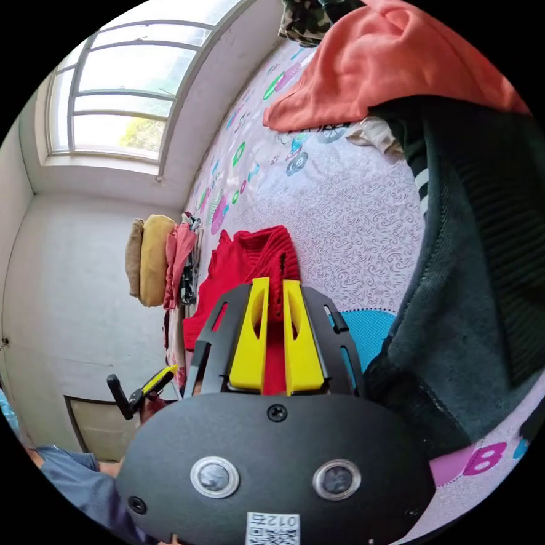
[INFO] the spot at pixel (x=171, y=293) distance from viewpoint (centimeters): 74
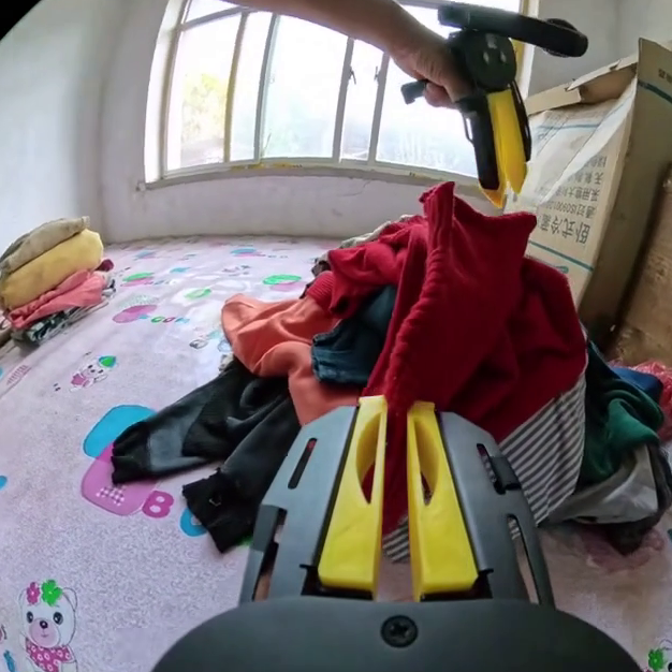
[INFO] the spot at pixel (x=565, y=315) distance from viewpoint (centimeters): 34
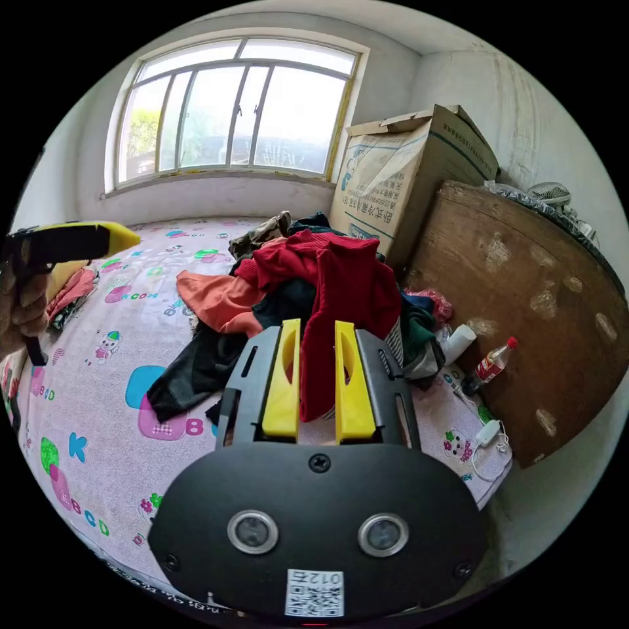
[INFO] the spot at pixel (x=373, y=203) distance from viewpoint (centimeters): 105
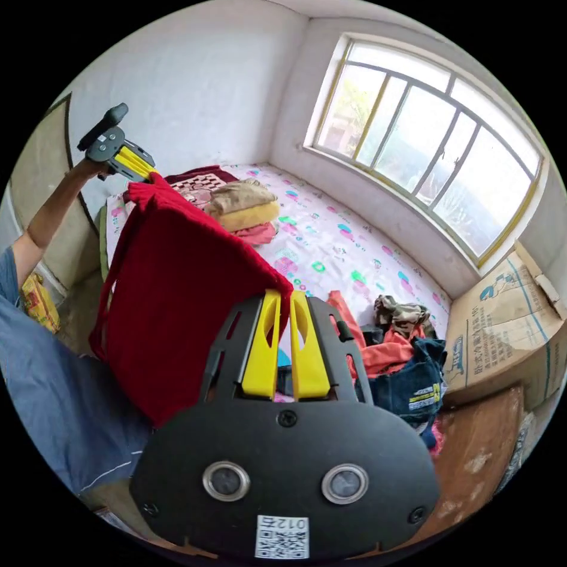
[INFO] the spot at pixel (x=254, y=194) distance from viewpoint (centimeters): 101
